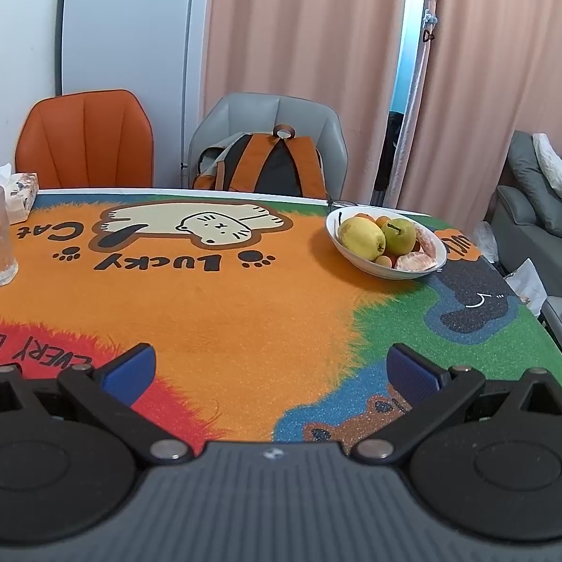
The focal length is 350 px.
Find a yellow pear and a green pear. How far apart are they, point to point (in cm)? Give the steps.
Yellow pear: at (361, 235), depth: about 49.7 cm
Green pear: at (399, 235), depth: about 49.7 cm
Offset across the image: about 6.0 cm
Depth offset = 49.7 - 49.7 = 0.0 cm
Distance = sqrt(offset across the image^2 + depth offset^2) = sqrt(6.0^2 + 0.0^2) = 6.0 cm
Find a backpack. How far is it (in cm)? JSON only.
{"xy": [270, 165], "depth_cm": 93.0}
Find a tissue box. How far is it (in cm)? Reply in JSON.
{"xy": [21, 190], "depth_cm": 52.3}
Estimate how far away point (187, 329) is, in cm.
37.9
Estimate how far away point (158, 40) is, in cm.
98.9
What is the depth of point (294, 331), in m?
0.398
